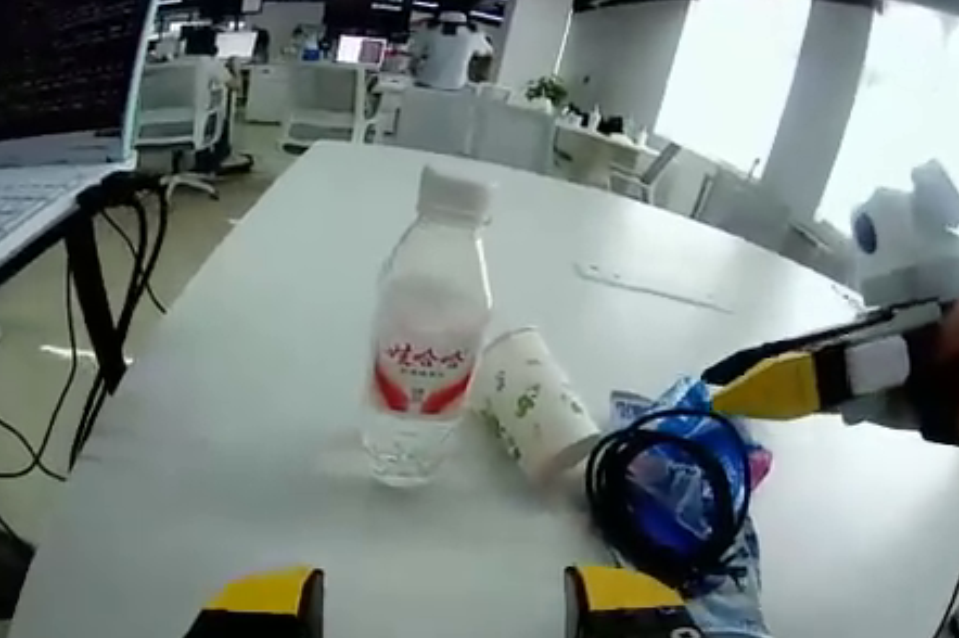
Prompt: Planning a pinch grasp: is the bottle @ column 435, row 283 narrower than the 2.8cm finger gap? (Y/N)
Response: N

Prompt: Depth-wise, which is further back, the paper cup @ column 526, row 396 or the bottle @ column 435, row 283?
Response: The farther one is the paper cup.

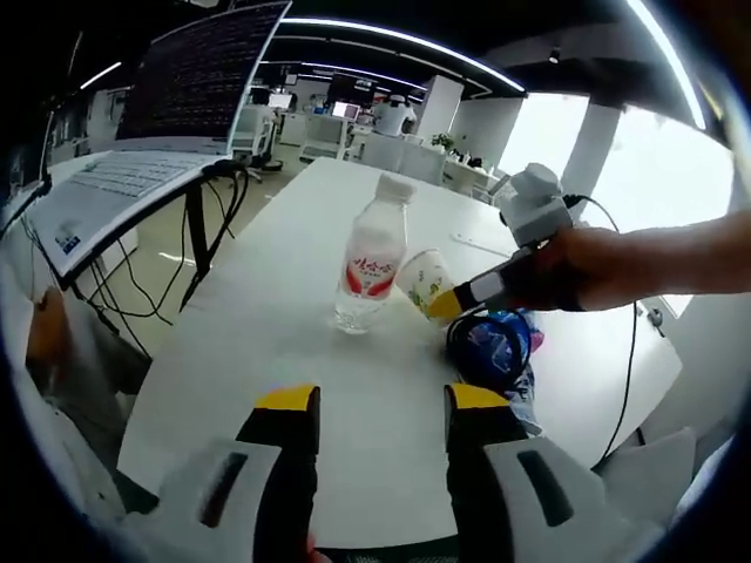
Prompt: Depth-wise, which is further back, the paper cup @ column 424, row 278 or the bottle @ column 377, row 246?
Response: The farther one is the paper cup.

